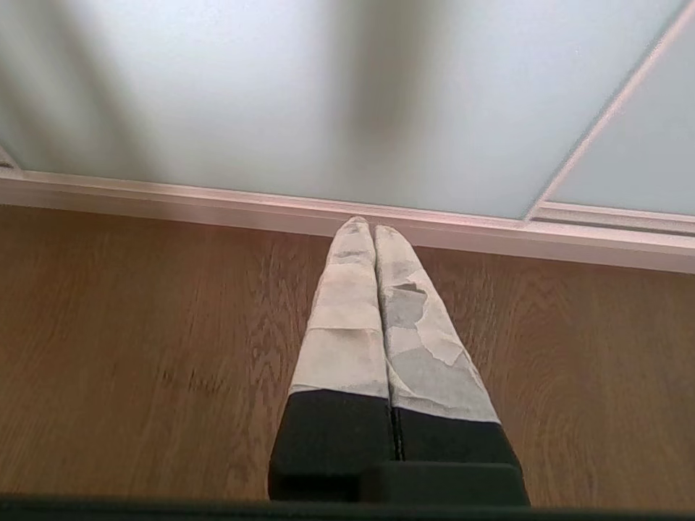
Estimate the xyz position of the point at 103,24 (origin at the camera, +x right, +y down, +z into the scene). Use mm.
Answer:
(-250, -241, 459)

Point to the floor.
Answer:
(77,325)

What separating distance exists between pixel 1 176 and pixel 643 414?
3.480ft

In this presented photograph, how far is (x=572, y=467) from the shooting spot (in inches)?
26.20

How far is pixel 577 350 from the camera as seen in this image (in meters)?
0.736

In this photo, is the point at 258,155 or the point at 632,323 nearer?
the point at 258,155

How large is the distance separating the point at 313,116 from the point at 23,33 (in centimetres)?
32.2

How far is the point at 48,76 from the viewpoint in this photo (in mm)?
526

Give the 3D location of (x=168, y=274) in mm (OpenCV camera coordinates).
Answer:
(-288, 23, 730)

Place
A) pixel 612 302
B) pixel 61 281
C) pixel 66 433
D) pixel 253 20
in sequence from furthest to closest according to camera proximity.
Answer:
pixel 612 302
pixel 61 281
pixel 66 433
pixel 253 20

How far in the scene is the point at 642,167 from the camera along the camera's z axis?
23.40 inches

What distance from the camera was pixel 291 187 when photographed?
2.306ft

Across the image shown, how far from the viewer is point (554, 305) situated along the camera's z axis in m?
0.763

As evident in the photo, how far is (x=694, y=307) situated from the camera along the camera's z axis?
31.03 inches

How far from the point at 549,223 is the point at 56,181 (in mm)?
777

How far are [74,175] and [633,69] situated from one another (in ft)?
2.491

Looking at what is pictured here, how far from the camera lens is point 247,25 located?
452mm

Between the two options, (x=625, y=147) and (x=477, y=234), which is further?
(x=477, y=234)
